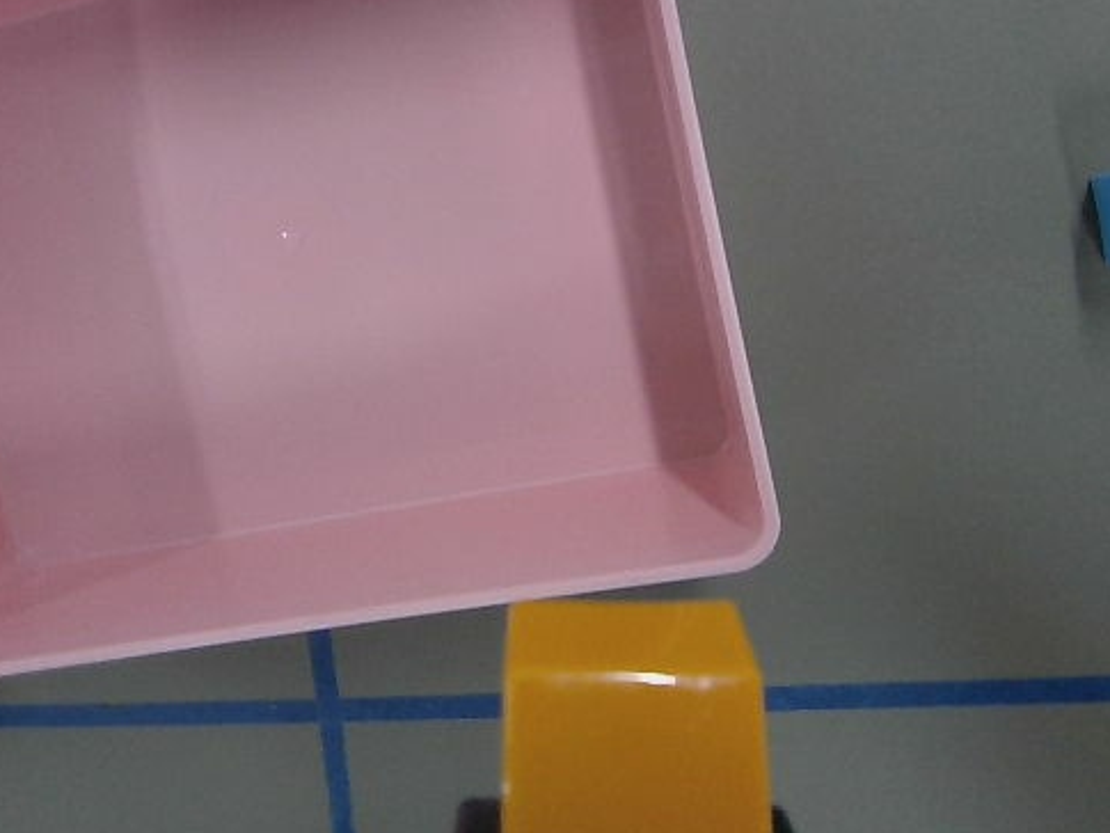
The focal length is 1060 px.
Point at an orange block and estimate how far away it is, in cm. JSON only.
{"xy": [632, 699], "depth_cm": 13.4}
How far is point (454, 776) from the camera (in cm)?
42.0
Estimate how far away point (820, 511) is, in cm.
38.9
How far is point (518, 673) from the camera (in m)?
0.138
